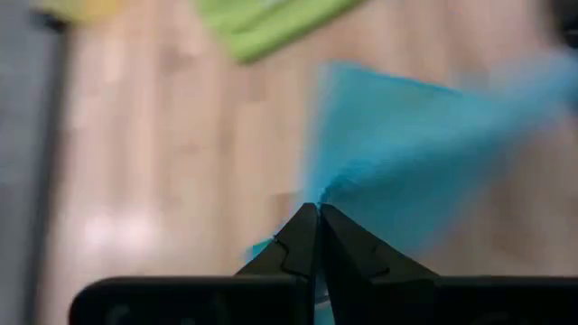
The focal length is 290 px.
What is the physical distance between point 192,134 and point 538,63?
16.39 inches

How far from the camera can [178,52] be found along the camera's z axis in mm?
466

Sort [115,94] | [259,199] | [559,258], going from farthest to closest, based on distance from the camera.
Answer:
1. [115,94]
2. [259,199]
3. [559,258]

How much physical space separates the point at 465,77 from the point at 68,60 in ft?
2.225

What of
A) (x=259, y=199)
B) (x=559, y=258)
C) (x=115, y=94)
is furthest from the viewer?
(x=115, y=94)

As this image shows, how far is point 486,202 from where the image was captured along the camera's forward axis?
282 mm

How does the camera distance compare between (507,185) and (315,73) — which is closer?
(507,185)

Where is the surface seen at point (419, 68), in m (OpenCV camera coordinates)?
(0.145, -0.111, 0.331)

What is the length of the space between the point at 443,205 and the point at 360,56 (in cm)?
19.8

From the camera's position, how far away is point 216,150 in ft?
1.319

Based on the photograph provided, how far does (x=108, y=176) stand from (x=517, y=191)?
538 mm

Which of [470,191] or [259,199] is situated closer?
[470,191]

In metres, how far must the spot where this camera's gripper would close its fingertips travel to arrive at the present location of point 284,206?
0.245

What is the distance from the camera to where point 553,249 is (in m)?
0.258

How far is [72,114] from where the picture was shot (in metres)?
0.524

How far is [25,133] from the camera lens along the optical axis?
21.45 inches

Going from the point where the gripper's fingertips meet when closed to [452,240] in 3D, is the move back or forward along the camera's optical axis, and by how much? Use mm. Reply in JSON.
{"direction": "forward", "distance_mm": 176}

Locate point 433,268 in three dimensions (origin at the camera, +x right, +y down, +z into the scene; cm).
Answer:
(13.9, 10.2, 28.6)

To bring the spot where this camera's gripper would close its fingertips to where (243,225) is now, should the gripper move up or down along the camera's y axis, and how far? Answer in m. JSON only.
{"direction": "down", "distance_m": 0.056}

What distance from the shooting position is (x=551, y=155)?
0.892ft

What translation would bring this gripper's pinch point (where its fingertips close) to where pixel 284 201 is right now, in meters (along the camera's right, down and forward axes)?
(-0.019, 0.025, 0.244)

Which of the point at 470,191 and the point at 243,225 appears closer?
the point at 470,191

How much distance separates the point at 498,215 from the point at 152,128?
1.513 feet

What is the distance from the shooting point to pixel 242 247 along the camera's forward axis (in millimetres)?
359

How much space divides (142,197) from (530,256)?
1.541 feet

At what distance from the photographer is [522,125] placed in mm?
285

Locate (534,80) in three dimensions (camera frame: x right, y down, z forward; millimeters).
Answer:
(242, -84, 289)
